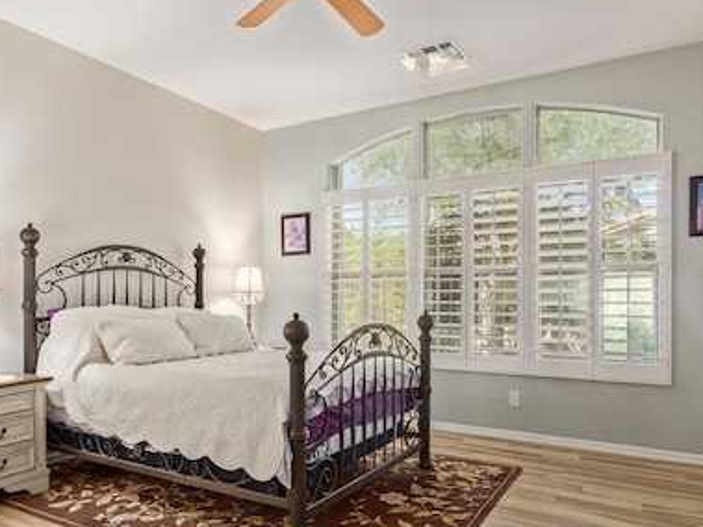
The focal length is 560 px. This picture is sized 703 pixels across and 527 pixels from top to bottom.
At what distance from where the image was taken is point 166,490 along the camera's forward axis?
3315 millimetres

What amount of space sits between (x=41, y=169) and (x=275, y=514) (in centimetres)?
285

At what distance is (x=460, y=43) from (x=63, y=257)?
3.25 m

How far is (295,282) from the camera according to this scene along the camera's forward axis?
5778 millimetres

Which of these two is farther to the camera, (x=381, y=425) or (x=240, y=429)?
(x=381, y=425)

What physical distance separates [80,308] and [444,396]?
3.05 metres

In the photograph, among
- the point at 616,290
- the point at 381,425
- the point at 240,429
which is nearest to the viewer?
the point at 240,429

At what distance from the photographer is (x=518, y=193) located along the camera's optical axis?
4671 millimetres

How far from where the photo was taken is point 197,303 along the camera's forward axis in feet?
16.5

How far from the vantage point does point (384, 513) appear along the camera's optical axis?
3038mm

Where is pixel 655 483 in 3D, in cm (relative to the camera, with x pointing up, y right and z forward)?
(-141, 192, 362)

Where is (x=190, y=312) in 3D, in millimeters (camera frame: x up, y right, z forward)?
(-392, -1280, 4300)

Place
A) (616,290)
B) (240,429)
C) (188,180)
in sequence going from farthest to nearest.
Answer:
1. (188,180)
2. (616,290)
3. (240,429)

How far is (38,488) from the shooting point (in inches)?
127

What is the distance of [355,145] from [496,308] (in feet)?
6.82

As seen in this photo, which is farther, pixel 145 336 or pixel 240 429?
pixel 145 336

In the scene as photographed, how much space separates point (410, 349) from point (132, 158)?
9.00ft

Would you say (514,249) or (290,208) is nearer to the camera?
(514,249)

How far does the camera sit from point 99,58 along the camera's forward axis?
422 cm

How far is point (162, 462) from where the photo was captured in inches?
117

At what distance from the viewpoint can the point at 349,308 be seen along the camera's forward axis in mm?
5421

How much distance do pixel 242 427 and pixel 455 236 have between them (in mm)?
2889

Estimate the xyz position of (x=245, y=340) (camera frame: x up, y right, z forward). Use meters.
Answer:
(-0.63, -0.86, 4.42)
